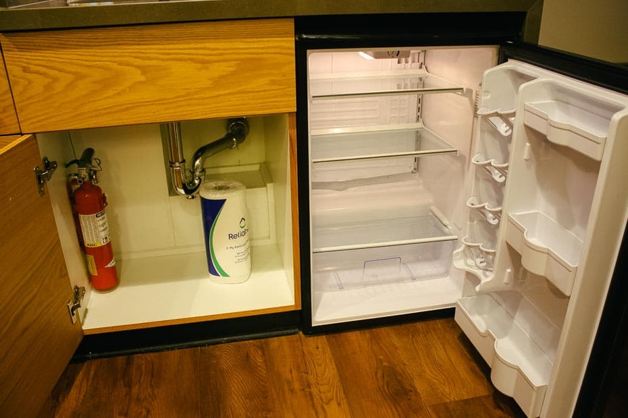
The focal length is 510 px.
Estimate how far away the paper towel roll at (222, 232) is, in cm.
151.9
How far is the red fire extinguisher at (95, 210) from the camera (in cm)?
143.3
